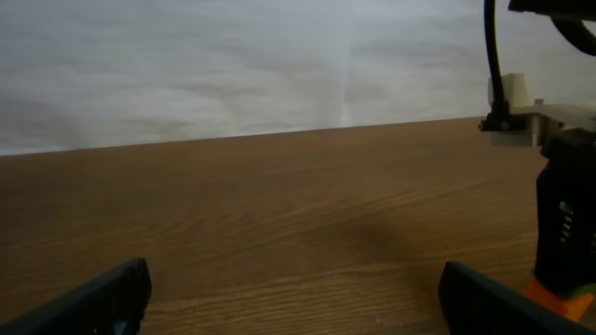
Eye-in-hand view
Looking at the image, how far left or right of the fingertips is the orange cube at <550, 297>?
About 7.3 inches to the right, I think.
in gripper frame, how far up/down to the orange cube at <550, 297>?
You'd move 4.3 inches down.
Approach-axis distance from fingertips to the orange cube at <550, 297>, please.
About 3.8 inches along the axis.
